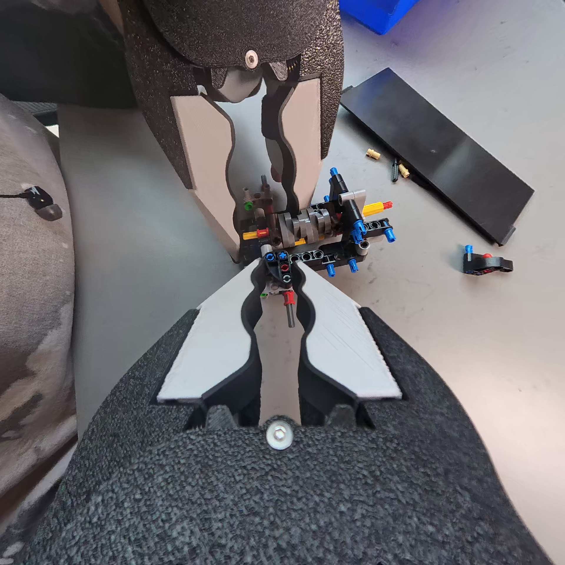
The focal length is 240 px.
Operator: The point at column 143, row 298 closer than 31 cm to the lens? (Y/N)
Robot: Y.
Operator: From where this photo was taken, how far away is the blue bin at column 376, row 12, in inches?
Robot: 9.4 in.
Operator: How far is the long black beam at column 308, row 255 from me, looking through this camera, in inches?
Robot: Its depth is about 6.1 in.
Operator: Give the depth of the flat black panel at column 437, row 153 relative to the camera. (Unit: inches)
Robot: About 8.5 in from the camera.
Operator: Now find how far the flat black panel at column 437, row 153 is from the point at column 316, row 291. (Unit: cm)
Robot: The distance is about 20.8 cm.
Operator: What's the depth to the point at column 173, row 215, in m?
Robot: Depth: 0.197 m.
